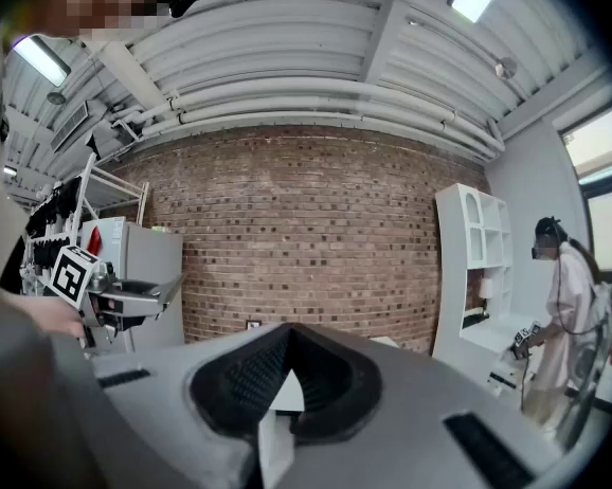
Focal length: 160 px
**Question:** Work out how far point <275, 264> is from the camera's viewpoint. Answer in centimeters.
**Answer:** 110.8

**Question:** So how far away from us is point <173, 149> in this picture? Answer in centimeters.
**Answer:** 114.0

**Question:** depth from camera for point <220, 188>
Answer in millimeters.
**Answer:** 1131

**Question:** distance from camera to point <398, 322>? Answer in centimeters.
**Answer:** 111.9

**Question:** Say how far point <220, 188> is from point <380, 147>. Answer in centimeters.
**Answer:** 141.4

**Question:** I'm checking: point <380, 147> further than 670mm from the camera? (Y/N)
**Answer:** Y

